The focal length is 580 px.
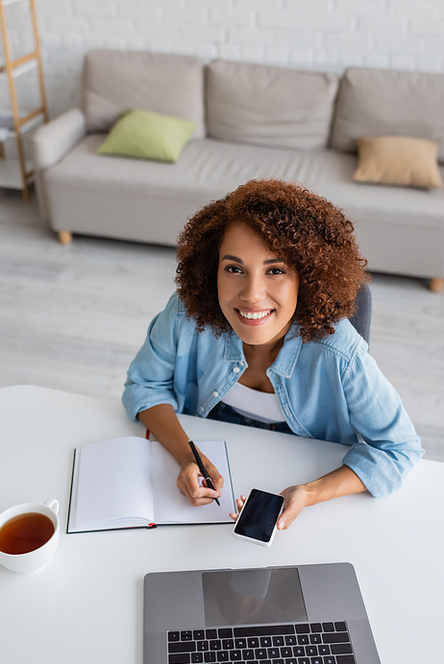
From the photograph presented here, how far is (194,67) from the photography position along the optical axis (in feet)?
10.4

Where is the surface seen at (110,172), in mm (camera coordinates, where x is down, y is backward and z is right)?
(-794, -2905, -556)

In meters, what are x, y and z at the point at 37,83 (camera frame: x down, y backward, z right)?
(-1.55, -3.65, -1.15)

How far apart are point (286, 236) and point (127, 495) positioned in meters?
0.52

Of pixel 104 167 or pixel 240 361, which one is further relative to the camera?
pixel 104 167

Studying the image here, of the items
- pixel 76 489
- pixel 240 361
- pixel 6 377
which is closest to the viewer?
pixel 76 489

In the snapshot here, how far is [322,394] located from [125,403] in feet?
1.30

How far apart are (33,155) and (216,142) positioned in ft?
3.25

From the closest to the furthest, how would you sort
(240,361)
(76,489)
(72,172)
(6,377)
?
(76,489)
(240,361)
(6,377)
(72,172)

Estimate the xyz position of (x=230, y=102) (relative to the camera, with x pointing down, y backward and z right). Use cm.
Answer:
(-124, -316, 4)

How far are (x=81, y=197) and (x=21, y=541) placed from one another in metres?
2.31

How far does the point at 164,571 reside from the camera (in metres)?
0.90

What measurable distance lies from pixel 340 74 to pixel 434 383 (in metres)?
1.86

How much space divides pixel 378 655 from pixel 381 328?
6.39ft

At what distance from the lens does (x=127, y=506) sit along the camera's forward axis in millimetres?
968

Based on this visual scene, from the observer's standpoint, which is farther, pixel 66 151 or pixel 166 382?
pixel 66 151

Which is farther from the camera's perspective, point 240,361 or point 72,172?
point 72,172

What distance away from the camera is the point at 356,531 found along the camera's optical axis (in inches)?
38.3

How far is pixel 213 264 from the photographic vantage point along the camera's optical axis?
117 centimetres

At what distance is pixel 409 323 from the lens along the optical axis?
8.74ft

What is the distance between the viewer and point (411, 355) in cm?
248

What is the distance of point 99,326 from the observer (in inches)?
101

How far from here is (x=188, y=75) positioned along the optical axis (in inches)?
125
